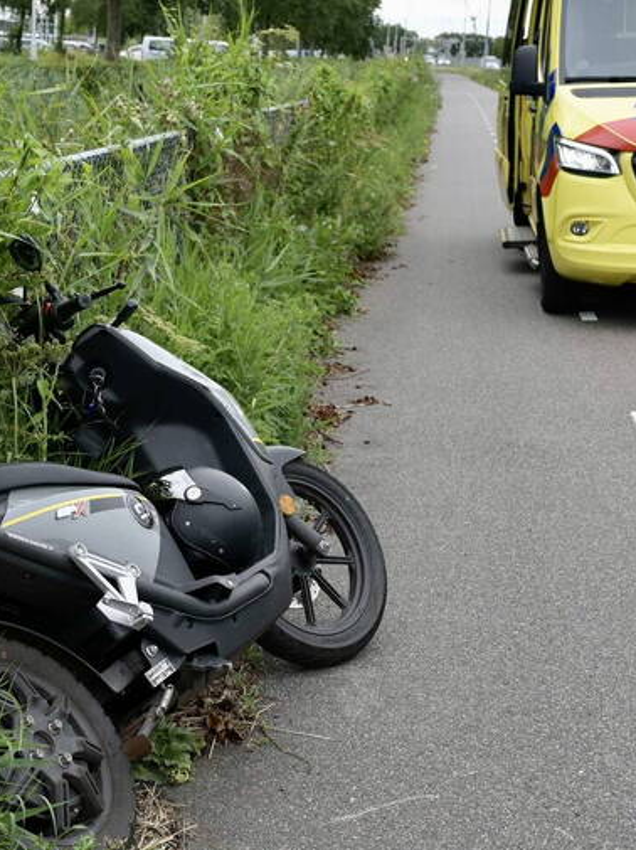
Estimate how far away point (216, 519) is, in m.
4.40
